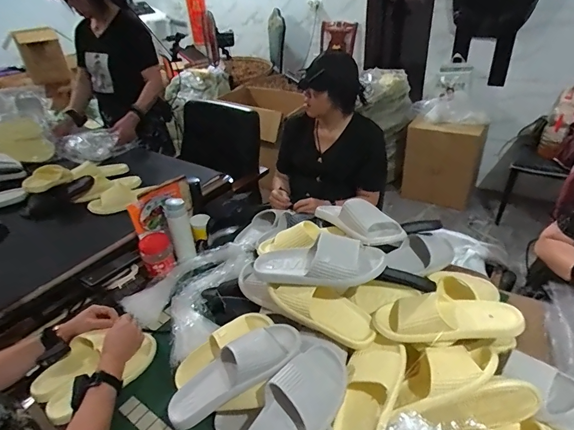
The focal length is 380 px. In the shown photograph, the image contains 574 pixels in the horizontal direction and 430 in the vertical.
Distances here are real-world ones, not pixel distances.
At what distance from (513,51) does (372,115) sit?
80.9 cm

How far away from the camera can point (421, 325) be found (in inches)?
27.34

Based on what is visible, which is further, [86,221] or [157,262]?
[86,221]

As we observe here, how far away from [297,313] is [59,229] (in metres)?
0.909

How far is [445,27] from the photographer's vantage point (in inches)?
82.20

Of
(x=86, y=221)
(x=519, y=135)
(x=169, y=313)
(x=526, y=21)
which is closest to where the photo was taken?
(x=169, y=313)

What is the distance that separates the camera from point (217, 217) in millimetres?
1250

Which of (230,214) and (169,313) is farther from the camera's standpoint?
(230,214)

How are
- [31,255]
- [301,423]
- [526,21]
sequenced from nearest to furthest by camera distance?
[301,423] → [31,255] → [526,21]

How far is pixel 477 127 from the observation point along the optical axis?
2.114 m

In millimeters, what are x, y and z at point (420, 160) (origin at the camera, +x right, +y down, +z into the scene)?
(808, -331, 2277)

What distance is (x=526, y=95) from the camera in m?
2.081

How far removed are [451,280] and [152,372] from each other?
2.301 feet

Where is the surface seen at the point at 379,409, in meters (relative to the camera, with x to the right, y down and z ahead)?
(0.160, 0.336, 0.652)

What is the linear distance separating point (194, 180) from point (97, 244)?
0.393 m

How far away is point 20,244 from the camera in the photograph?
114.3 cm

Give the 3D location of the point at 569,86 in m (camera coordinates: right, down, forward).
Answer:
(1.426, -0.649, 1.907)

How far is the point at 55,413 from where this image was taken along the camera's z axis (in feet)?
2.534

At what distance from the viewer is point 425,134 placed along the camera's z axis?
86.70 inches

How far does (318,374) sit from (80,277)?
27.84 inches

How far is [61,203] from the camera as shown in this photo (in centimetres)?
126.0

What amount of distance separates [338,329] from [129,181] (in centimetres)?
96.9

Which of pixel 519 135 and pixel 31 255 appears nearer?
pixel 31 255
